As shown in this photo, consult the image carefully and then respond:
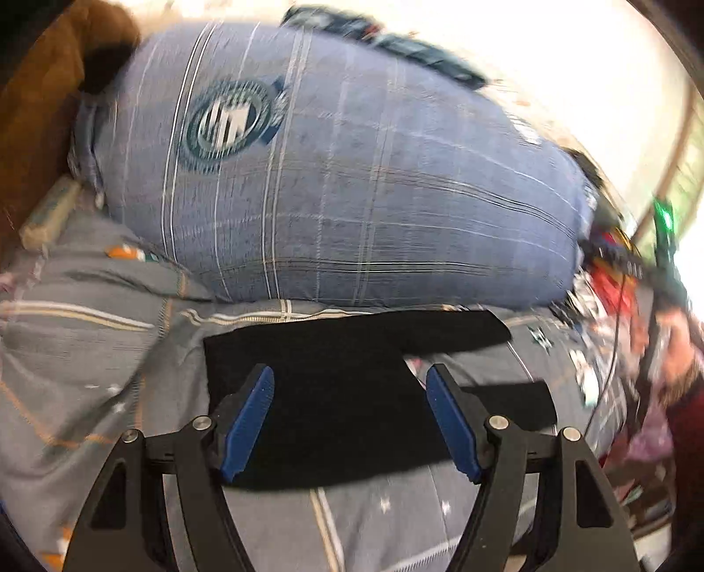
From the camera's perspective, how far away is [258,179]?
1.122 ft

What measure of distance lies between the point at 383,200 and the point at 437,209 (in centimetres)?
10.8

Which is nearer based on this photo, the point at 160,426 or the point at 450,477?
the point at 160,426

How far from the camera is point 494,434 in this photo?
6.4cm

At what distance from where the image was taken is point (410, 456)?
0.951 feet

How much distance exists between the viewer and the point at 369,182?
0.39 meters

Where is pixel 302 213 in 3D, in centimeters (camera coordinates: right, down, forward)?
(-7.1, -12.2, 38.4)

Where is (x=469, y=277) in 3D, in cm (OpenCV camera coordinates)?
(25.8, -3.9, 54.5)

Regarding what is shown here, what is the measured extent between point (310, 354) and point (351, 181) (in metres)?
0.26

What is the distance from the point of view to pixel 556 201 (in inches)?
20.80

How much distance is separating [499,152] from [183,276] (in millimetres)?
614

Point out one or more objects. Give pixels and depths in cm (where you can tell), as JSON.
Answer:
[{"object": "black pants", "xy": [352, 374], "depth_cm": 35.2}, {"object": "bed", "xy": [88, 352]}]

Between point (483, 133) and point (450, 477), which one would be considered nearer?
point (450, 477)

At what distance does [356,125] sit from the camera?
34.6 centimetres

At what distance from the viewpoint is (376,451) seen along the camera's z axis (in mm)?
285

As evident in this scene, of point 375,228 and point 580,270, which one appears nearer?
point 375,228

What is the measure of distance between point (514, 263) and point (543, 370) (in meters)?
0.26

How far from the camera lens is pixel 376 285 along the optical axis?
19.33 inches
